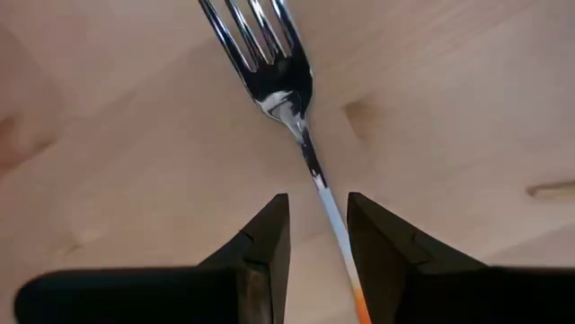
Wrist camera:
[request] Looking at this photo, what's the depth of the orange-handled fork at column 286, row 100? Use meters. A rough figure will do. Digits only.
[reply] 0.11
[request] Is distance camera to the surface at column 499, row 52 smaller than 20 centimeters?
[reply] Yes.
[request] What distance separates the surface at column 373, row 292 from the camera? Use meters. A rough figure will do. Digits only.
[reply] 0.08
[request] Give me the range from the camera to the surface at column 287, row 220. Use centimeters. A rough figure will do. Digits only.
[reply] 9
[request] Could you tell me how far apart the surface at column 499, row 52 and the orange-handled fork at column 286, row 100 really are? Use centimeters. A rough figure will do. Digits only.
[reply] 8
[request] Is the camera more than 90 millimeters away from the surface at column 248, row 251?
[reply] No.
